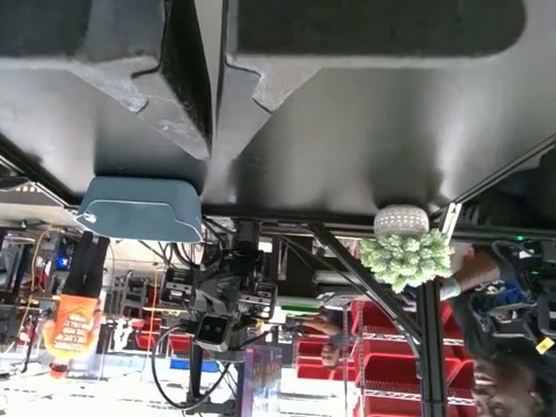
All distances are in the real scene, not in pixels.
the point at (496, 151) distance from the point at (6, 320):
548.6 centimeters
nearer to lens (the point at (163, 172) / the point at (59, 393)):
the point at (163, 172)
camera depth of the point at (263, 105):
7.2 centimeters
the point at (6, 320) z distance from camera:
436.9 centimeters
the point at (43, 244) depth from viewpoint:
490.5 centimeters
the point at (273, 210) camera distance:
77.6 centimeters
